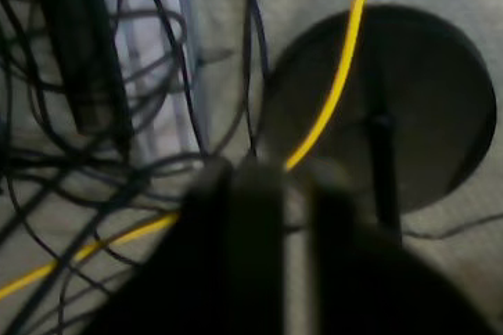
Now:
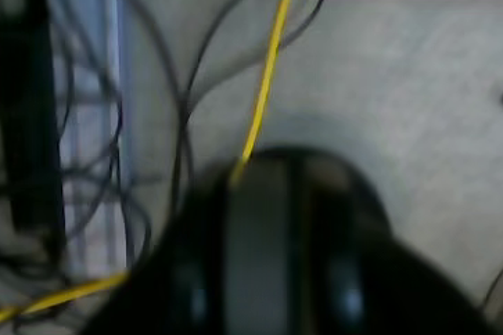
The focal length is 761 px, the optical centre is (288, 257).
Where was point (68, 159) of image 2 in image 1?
[125, 56]
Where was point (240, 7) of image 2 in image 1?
out of view
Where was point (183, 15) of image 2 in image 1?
out of view
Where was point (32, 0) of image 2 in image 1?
out of view
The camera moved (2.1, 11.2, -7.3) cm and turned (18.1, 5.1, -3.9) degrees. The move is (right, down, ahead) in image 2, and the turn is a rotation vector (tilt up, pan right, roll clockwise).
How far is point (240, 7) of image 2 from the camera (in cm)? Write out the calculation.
Match in image 1: out of view, so can't triangulate
Estimated depth ≈ 68.5 cm
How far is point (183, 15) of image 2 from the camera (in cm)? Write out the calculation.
Match in image 1: out of view, so can't triangulate
Estimated depth ≈ 68.9 cm
